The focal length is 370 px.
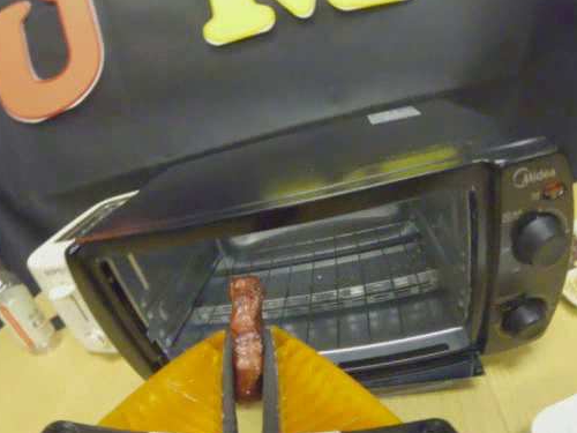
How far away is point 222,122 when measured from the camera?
571 mm

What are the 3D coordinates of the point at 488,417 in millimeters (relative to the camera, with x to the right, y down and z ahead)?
(150, 171, 200)

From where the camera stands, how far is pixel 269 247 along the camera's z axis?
458 millimetres

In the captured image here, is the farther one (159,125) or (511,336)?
(159,125)

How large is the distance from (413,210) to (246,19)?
0.417 m

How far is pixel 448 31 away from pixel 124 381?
0.701 metres

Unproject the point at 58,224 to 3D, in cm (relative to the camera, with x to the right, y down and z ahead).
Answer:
(-45.7, 2.8, 64.2)

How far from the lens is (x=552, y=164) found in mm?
167

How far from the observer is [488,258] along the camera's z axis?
206 mm

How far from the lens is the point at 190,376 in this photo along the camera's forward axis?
4.24 inches

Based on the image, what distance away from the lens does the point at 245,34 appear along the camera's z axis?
51.8 centimetres

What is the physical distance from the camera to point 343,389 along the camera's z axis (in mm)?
100

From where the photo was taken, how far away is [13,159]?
0.605 meters

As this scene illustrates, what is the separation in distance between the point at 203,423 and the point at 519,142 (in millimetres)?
220

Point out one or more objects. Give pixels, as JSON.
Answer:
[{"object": "white appliance", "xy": [68, 285]}]

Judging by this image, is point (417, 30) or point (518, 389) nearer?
point (518, 389)

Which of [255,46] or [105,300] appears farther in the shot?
[255,46]

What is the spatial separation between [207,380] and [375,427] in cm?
5.7
